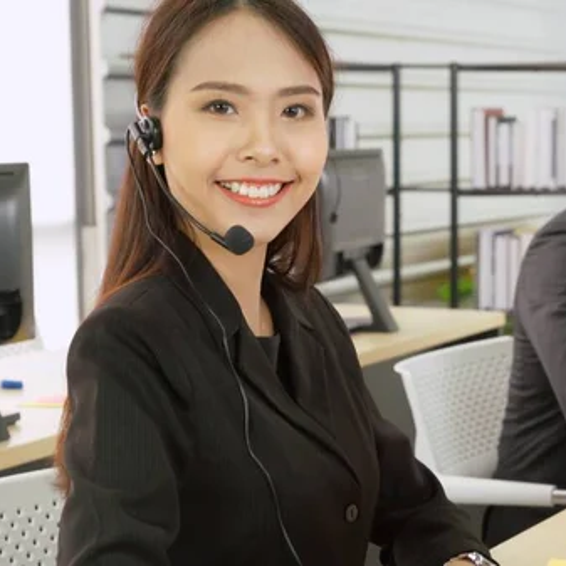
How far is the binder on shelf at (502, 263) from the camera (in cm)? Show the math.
Edge pixels: (508, 227), (503, 311)
True span ≈ 31.5 cm
Span in pixels = √((508 − 503)² + (311 − 227)²) = 84 px
Focal length ≈ 1410 px
Depth = focal length × true span / span in pixels = 1410 × 31.5 / 84 = 528.8 cm
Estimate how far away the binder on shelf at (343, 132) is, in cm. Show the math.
Edge pixels: (343, 115), (343, 149)
True span ≈ 11.9 cm
Span in pixels = 149 − 115 = 34 px
Depth = focal length × true span / span in pixels = 1410 × 11.9 / 34 = 493.5 cm
